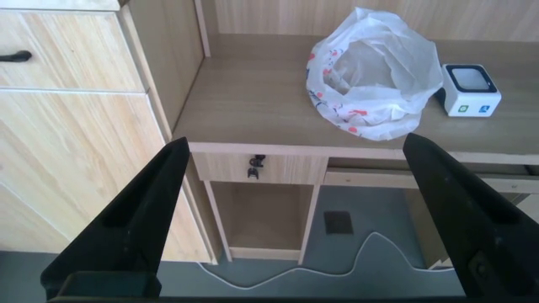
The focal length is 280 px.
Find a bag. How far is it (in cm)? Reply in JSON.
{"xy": [373, 66], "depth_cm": 68.6}
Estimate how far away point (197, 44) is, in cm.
67.4
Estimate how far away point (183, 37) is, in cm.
58.5
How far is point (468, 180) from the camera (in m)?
0.095
